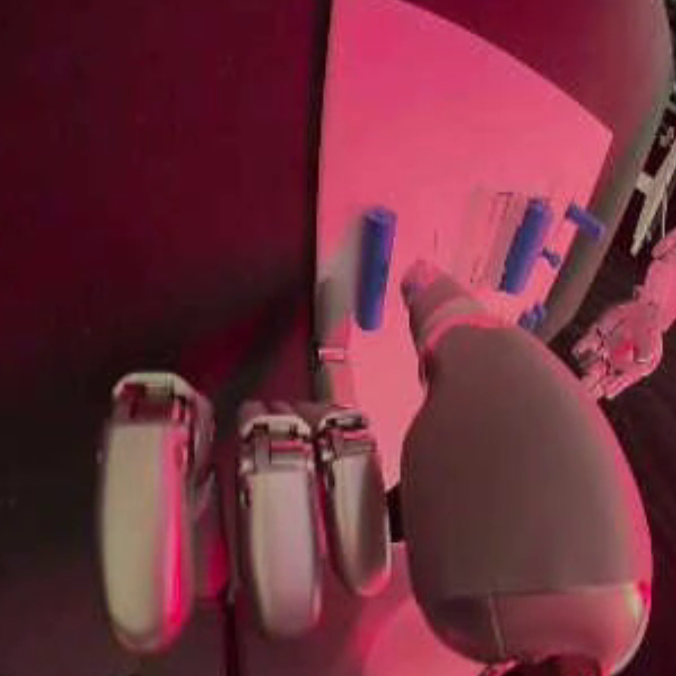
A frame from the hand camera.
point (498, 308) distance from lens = 10.7 in
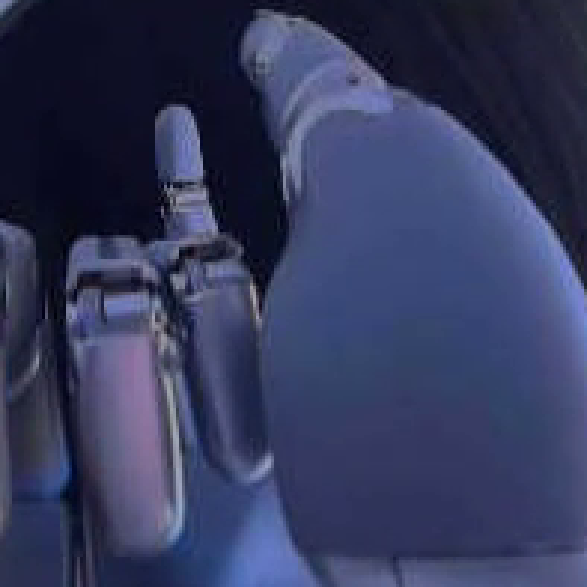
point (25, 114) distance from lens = 7.9 in
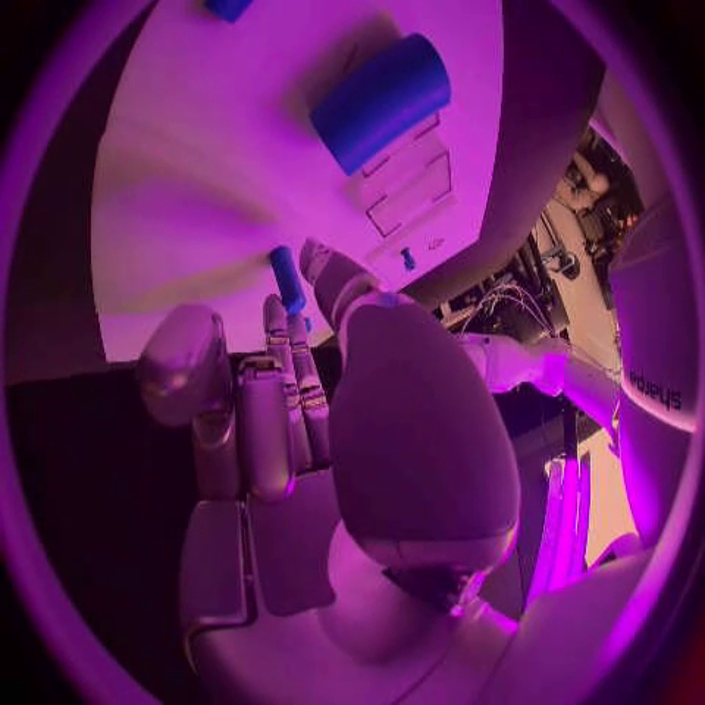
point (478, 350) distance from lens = 14.7 in
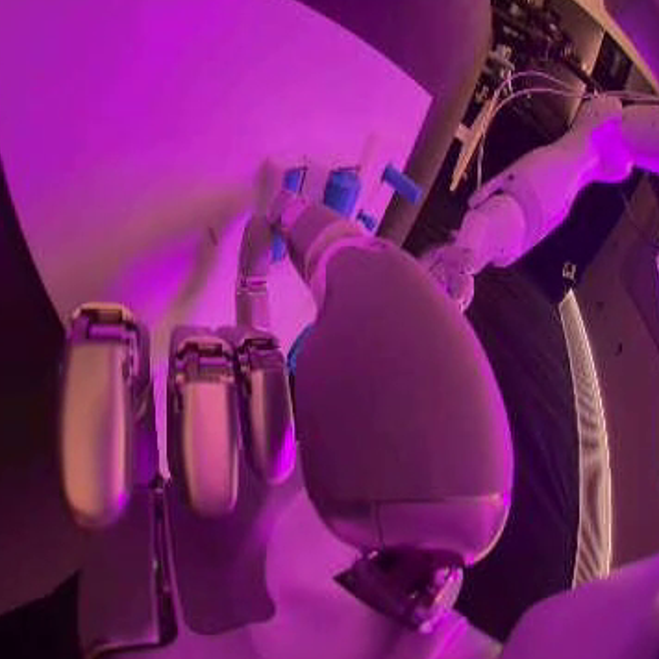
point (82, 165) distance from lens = 1.8 in
